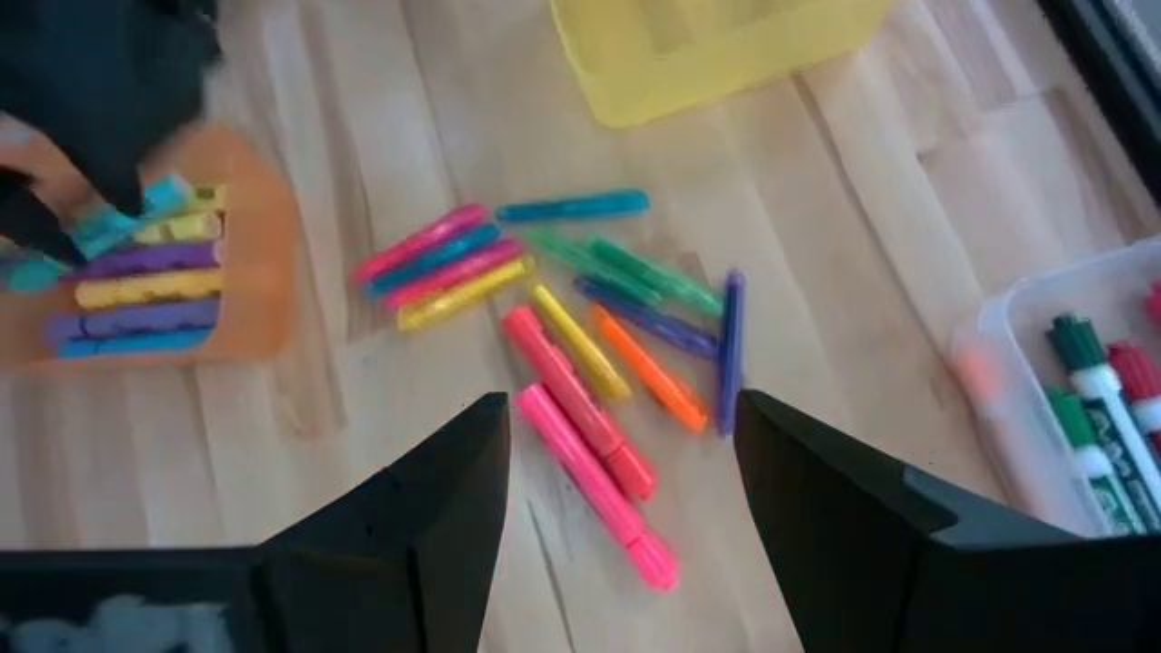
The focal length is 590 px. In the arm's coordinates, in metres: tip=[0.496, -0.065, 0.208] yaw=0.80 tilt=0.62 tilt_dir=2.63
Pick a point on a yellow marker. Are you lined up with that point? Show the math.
Yellow marker: pixel (610, 383)
Where the gripper would land, going straight down: (668, 448)
Error right in the image ≈ -0.029 m
Error up in the image ≈ 0.034 m
Image right, in the arm's axes = (cos(yaw), sin(yaw)) = (cos(0.80), sin(0.80)) = (0.697, 0.717)
Image up, in the arm's axes = (-sin(yaw), cos(yaw)) = (-0.717, 0.697)
Move = error right × image right + error up × image up = -0.029 × (0.697, 0.717) + 0.034 × (-0.717, 0.697) = (-0.045, 0.003) m
New position = tip + move = (0.496, -0.065) + (-0.045, 0.003) = (0.451, -0.062) m
Length of the move = √((-0.045)² + 0.003²) = 0.045 m
Lined up (within 0.02 m)? 0.045 ≥ 0.02, so no
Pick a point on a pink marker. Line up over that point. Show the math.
Pink marker: pixel (655, 561)
Where the gripper would land, going straight down: (668, 448)
Error right in the image ≈ -0.008 m
Error up in the image ≈ -0.055 m
Image right, in the arm's axes = (cos(yaw), sin(yaw)) = (cos(0.80), sin(0.80)) = (0.697, 0.717)
Image up, in the arm's axes = (-sin(yaw), cos(yaw)) = (-0.717, 0.697)
Move = error right × image right + error up × image up = -0.008 × (0.697, 0.717) + (-0.055) × (-0.717, 0.697) = (0.034, -0.044) m
New position = tip + move = (0.496, -0.065) + (0.034, -0.044) = (0.530, -0.109) m
Length of the move = √(0.034² + (-0.044)²) = 0.056 m
Lined up before moving (within 0.02 m)? 0.056 ≥ 0.02, so no
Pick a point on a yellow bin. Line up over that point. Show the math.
Yellow bin: pixel (675, 71)
Where the gripper would land, going straight down: (668, 448)
Error right in the image ≈ 0.012 m
Error up in the image ≈ 0.190 m
Image right, in the arm's axes = (cos(yaw), sin(yaw)) = (cos(0.80), sin(0.80)) = (0.697, 0.717)
Image up, in the arm's axes = (-sin(yaw), cos(yaw)) = (-0.717, 0.697)
Move = error right × image right + error up × image up = 0.012 × (0.697, 0.717) + 0.190 × (-0.717, 0.697) = (-0.128, 0.141) m
New position = tip + move = (0.496, -0.065) + (-0.128, 0.141) = (0.368, 0.076) m
Length of the move = √((-0.128)² + 0.141²) = 0.190 m
Lined up before moving (within 0.02 m)? 0.190 ≥ 0.02, so no
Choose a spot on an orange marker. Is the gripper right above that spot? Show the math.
Orange marker: pixel (672, 390)
Where the gripper would land, going straight down: (668, 448)
Error right in the image ≈ 0.003 m
Error up in the image ≈ 0.030 m
Image right, in the arm's axes = (cos(yaw), sin(yaw)) = (cos(0.80), sin(0.80)) = (0.697, 0.717)
Image up, in the arm's axes = (-sin(yaw), cos(yaw)) = (-0.717, 0.697)
Move = error right × image right + error up × image up = 0.003 × (0.697, 0.717) + 0.030 × (-0.717, 0.697) = (-0.019, 0.023) m
New position = tip + move = (0.496, -0.065) + (-0.019, 0.023) = (0.477, -0.042) m
Length of the move = √((-0.019)² + 0.023²) = 0.030 m
Lined up (within 0.02 m)? 0.030 ≥ 0.02, so no
